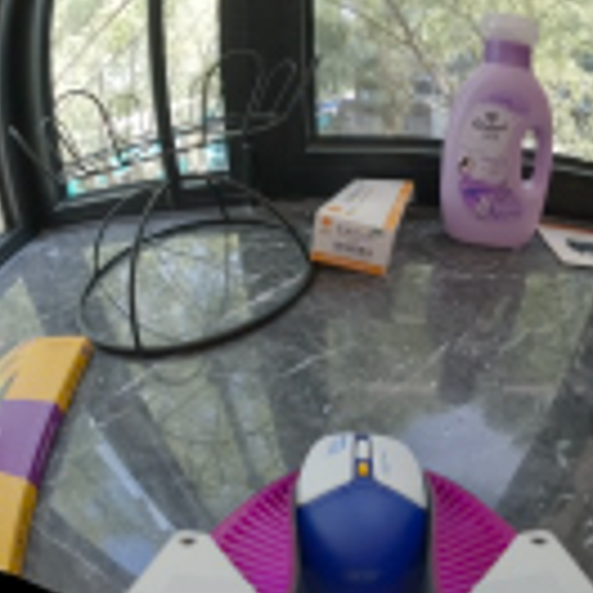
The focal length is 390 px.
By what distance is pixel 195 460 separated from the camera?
8.52 inches

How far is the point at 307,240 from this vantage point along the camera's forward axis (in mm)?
447

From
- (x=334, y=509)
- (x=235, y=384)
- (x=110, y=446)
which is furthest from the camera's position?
(x=235, y=384)

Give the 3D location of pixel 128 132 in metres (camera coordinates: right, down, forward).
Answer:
(-0.285, -0.270, 0.562)

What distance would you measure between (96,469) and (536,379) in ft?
1.011

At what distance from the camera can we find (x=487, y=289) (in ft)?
1.105

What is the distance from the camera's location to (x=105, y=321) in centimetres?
35.3

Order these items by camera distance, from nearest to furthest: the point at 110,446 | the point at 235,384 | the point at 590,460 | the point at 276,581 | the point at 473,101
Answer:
the point at 276,581, the point at 590,460, the point at 110,446, the point at 235,384, the point at 473,101

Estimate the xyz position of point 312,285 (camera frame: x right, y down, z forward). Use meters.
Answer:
(0.014, -0.011, 0.367)

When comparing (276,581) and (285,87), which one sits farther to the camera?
(285,87)

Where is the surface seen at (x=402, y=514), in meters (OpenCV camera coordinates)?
(0.032, 0.071, 0.111)

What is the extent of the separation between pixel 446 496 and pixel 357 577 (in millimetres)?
46

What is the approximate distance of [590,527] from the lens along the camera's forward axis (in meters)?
0.137

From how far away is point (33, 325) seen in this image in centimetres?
36.6

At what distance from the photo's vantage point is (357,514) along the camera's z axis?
11.0 centimetres

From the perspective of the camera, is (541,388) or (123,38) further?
(123,38)

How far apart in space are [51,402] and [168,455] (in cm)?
10.8

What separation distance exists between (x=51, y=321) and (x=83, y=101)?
41.1cm

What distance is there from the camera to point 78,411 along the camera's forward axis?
0.256m

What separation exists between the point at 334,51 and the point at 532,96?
27.1cm

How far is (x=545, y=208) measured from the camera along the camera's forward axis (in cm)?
47.3

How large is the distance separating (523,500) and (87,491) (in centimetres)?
25.8

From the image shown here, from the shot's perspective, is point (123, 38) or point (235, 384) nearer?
point (235, 384)
